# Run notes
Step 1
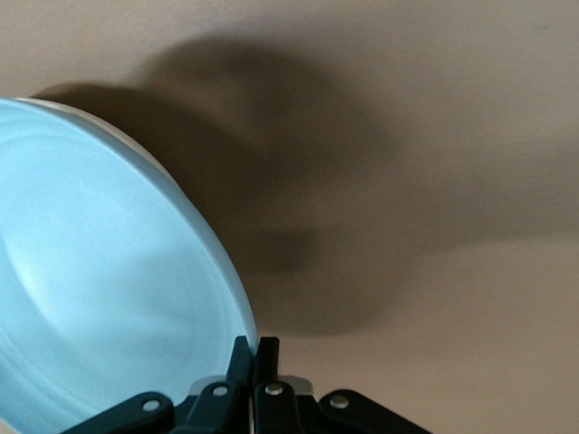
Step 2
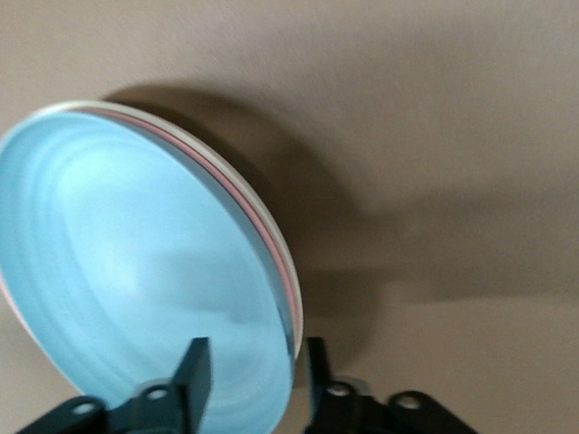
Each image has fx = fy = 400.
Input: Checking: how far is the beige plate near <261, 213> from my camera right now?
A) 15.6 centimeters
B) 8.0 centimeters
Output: A
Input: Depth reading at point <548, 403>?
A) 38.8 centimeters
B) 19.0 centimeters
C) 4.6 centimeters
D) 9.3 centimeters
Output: B
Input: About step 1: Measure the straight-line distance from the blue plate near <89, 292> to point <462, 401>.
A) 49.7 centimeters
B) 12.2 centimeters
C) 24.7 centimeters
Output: C
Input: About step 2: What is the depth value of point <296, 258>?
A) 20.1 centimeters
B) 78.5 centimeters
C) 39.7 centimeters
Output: A
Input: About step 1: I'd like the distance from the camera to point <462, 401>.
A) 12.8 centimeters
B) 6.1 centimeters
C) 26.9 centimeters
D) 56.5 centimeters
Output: C
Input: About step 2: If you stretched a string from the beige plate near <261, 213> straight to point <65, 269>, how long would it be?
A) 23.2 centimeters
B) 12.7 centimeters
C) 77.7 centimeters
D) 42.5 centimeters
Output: B
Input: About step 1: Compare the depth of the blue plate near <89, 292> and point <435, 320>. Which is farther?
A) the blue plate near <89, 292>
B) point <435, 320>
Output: B
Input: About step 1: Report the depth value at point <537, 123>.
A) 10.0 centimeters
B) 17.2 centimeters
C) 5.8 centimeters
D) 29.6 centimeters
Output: B
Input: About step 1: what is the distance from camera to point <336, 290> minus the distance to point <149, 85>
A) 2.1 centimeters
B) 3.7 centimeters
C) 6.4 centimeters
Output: B
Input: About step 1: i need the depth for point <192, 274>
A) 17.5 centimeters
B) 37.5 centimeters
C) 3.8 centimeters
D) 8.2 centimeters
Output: A
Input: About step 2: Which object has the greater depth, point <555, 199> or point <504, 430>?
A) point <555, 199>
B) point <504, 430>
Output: B
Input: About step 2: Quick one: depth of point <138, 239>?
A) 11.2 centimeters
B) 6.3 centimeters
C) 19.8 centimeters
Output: C
